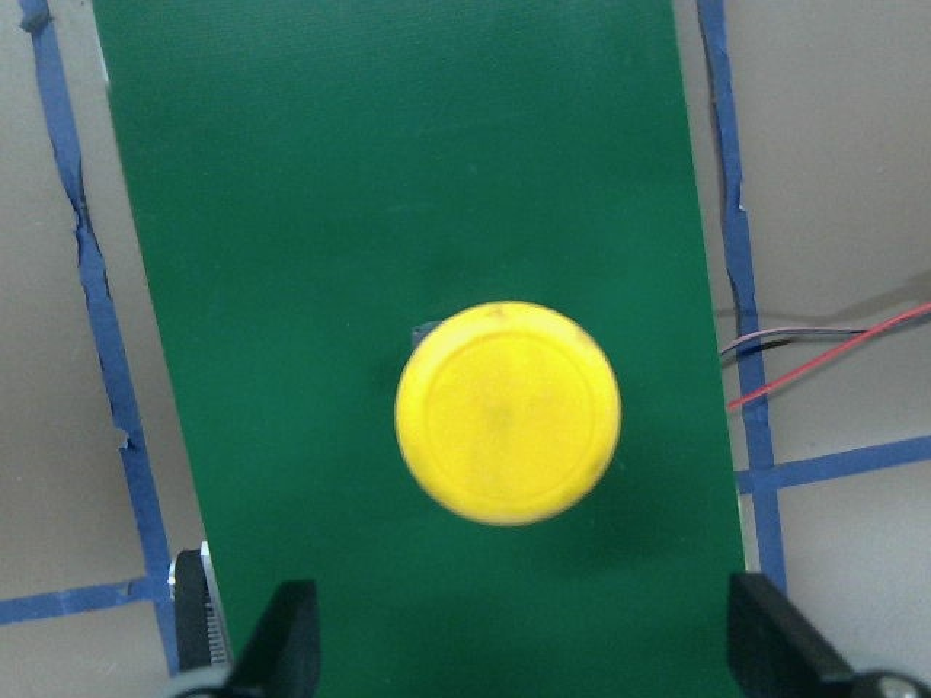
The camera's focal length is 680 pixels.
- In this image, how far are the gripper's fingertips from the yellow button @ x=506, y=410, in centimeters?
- 4.7 centimeters.
